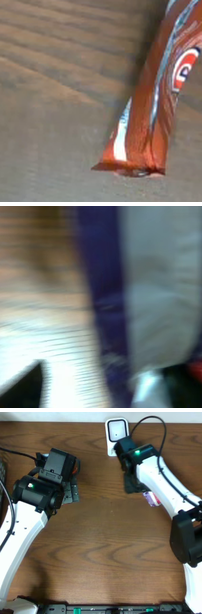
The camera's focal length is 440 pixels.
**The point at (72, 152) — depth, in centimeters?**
31.5 centimetres.

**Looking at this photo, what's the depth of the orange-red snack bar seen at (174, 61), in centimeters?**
29.6 centimetres.

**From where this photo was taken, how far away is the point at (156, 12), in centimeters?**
32.7 centimetres.

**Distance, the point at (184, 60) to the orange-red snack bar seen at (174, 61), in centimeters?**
1.2 centimetres.

